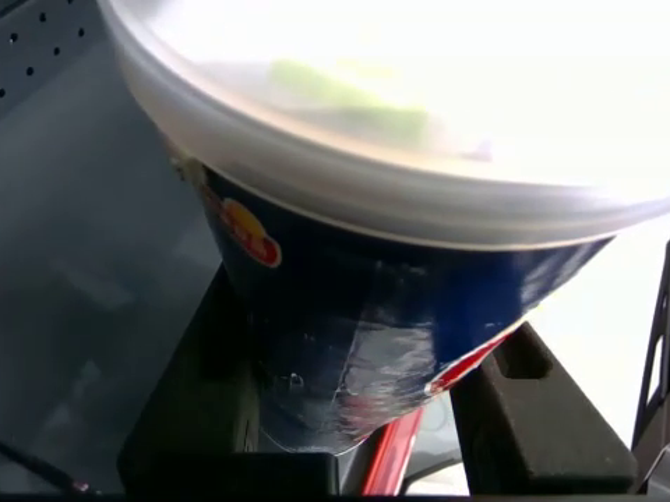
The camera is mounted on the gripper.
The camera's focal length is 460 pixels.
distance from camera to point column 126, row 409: 21 cm
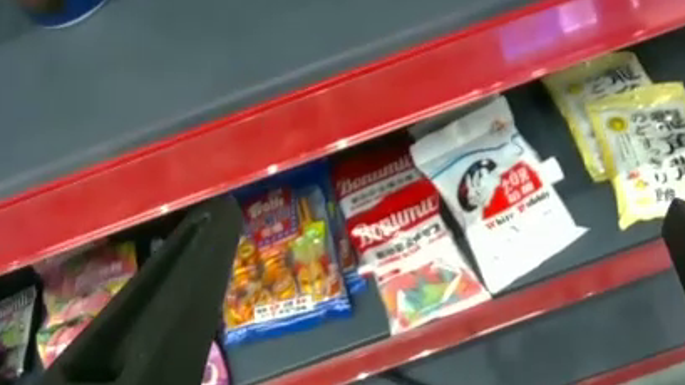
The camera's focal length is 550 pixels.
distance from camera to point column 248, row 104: 32 cm
